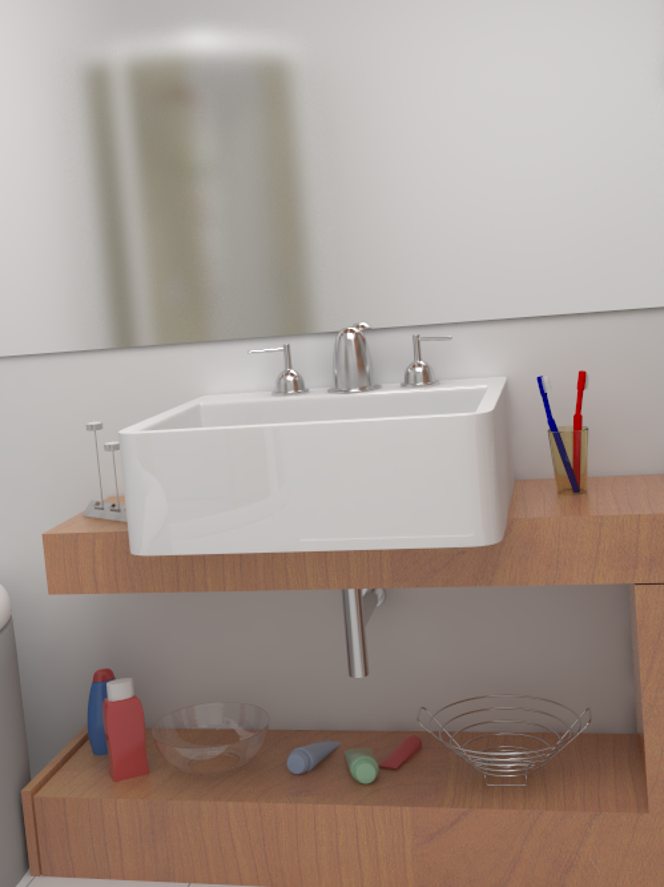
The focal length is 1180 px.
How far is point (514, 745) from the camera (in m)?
2.23
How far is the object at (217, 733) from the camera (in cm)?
245.8
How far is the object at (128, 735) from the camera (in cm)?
244.8
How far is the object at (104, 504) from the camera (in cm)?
241.7
